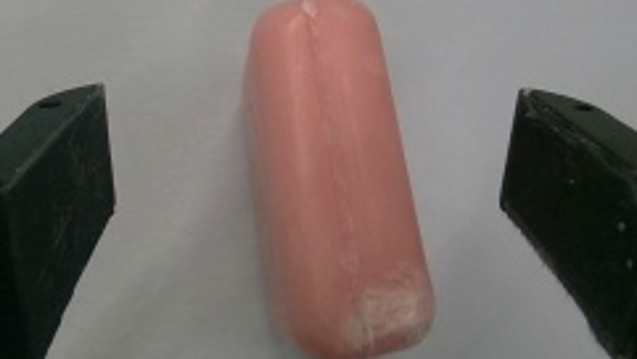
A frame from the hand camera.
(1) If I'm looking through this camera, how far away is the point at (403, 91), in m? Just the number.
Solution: 0.183
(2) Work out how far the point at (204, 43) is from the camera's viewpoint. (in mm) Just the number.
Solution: 175
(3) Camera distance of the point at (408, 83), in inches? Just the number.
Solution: 7.2
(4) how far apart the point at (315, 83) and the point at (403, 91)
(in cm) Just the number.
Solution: 6.7
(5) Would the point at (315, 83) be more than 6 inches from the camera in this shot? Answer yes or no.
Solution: No.
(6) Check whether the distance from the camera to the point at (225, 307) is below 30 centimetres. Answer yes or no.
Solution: Yes.
